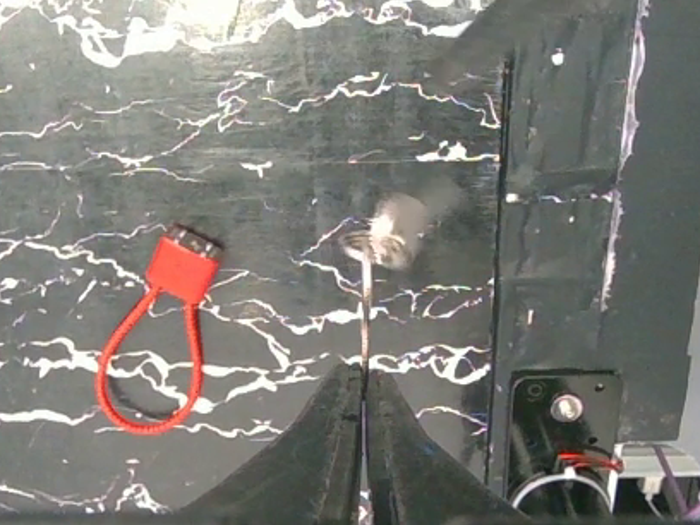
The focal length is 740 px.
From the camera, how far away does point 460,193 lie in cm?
41.3

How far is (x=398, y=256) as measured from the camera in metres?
0.428

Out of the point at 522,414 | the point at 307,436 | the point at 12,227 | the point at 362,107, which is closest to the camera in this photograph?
the point at 307,436

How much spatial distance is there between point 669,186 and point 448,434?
0.203 meters

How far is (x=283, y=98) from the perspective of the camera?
39.5cm

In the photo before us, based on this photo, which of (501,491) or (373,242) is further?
(501,491)

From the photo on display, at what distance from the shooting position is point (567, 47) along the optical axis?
38.4cm

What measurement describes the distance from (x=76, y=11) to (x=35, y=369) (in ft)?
0.706

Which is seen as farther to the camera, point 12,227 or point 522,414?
point 522,414

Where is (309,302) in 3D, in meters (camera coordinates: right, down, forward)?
(-0.023, 0.024, 0.440)

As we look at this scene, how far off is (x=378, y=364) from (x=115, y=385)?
0.164 meters

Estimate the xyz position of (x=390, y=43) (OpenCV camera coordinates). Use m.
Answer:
(0.021, -0.111, 0.383)

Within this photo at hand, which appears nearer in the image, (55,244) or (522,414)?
(55,244)

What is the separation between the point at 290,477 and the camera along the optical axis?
87 millimetres

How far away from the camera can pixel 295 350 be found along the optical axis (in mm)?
453

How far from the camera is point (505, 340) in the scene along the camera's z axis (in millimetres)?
453

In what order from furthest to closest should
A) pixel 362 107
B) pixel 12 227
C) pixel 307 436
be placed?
pixel 12 227 → pixel 362 107 → pixel 307 436

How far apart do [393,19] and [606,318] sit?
0.214 metres

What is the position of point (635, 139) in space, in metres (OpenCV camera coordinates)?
(0.155, -0.066, 0.400)

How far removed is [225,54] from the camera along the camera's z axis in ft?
1.266

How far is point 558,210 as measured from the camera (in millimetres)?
418

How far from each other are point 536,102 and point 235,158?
0.163 metres

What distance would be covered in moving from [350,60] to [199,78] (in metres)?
0.079
